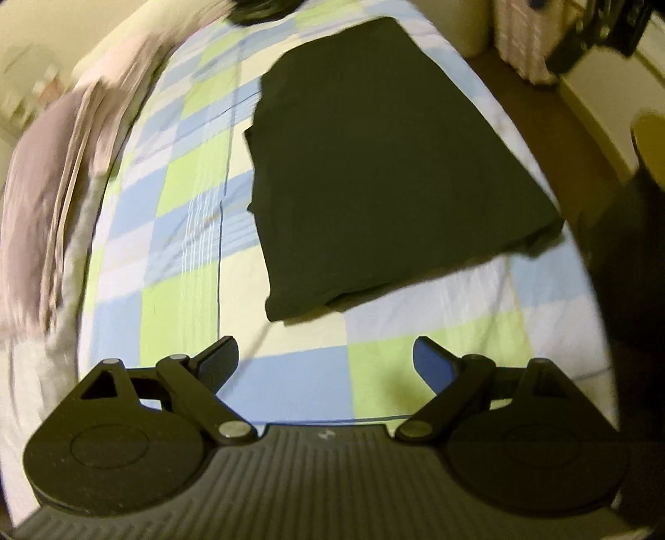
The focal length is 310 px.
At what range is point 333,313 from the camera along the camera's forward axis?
1.096ft

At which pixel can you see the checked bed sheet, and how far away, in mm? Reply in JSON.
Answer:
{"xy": [187, 249], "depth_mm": 463}

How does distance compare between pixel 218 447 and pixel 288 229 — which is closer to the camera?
pixel 218 447

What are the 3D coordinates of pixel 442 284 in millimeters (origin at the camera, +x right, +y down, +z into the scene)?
(116, 13, 298)

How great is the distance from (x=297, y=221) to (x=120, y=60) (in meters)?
1.126

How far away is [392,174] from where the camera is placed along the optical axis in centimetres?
33.6

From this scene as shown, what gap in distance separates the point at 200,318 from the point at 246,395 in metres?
0.131

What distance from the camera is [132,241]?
0.542 metres

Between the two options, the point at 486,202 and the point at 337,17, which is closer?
the point at 486,202

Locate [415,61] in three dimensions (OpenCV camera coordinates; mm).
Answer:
(141, -338, 400)

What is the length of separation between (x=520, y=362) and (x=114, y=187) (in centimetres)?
92.6

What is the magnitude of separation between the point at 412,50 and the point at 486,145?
0.254m

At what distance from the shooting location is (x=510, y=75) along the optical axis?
98.1 cm

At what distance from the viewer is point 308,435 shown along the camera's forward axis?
6.2cm

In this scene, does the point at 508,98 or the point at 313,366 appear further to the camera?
the point at 508,98

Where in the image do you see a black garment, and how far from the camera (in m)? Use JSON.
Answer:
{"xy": [374, 166], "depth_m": 0.349}

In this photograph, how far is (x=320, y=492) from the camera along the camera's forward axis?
0.045 meters

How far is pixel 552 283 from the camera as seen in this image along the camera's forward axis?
25.4 cm

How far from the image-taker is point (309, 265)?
13.58 inches
